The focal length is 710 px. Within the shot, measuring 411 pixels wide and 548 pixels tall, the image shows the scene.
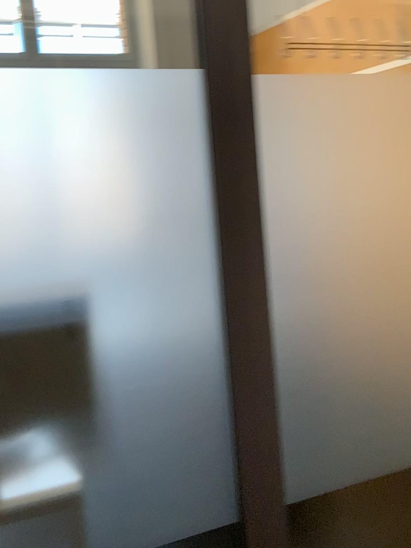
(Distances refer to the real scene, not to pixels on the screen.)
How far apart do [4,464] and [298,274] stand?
937 millimetres

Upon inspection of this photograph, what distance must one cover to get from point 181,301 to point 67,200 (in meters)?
0.39

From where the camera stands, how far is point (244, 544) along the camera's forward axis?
208cm

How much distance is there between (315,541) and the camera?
9.29 feet

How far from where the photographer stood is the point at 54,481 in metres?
1.74

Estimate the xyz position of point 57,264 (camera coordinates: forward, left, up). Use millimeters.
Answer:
(1706, 354, 24)

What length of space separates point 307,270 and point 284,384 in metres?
0.33

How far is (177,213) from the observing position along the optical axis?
6.03ft

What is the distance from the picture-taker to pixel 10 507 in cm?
172

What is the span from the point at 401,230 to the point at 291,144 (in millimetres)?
483

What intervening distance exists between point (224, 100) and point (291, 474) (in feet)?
3.56

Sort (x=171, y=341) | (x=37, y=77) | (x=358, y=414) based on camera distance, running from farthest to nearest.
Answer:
1. (x=358, y=414)
2. (x=171, y=341)
3. (x=37, y=77)

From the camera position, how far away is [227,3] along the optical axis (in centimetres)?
183

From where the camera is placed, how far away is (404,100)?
215cm

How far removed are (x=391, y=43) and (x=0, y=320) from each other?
314 centimetres

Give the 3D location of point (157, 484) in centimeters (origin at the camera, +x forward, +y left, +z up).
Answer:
(186, 12, -55)

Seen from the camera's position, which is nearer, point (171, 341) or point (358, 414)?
point (171, 341)

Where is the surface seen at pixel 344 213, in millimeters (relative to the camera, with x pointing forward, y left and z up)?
(2102, -412, 177)

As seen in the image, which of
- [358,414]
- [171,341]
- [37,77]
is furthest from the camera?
[358,414]

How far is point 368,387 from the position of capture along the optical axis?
7.17 ft

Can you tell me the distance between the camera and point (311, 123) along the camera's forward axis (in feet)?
6.63

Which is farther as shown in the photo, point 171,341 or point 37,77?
point 171,341
